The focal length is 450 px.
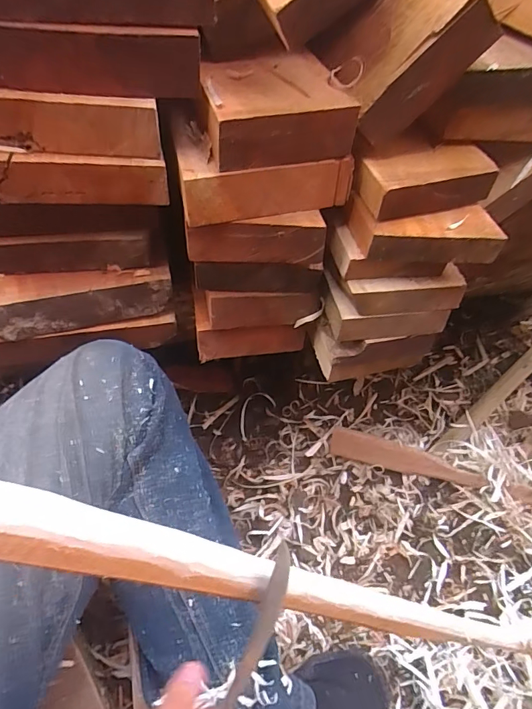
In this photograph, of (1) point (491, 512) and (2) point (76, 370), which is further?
(1) point (491, 512)

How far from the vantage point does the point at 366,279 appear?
0.439 meters

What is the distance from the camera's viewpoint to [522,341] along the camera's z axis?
2.665 feet

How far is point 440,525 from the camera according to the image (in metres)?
0.638

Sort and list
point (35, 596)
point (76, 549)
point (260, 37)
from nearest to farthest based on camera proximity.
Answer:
point (76, 549) → point (35, 596) → point (260, 37)

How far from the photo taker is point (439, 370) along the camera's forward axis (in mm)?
810

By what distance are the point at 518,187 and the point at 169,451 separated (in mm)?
440

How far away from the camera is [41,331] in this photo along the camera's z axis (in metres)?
0.452

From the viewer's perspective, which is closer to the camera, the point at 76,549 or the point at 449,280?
the point at 76,549

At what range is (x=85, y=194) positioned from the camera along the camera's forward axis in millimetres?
381

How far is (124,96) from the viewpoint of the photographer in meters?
0.334

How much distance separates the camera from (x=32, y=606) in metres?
0.348

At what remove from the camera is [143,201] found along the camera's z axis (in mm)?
392

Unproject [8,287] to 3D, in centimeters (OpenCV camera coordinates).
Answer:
(-25.4, -6.6, 43.9)

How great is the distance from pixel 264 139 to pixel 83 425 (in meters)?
0.287

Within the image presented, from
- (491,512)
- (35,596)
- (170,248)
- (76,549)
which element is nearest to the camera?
(76,549)

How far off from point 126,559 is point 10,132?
0.331m

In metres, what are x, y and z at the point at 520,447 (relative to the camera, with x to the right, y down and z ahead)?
(0.419, 0.152, 0.733)

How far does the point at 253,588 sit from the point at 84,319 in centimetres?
32.5

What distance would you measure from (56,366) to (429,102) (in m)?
0.411

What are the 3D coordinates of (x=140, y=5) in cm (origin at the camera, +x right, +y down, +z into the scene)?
(-8.7, -24.1, 30.9)

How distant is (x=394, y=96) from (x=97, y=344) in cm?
35.4

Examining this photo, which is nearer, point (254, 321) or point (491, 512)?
point (254, 321)
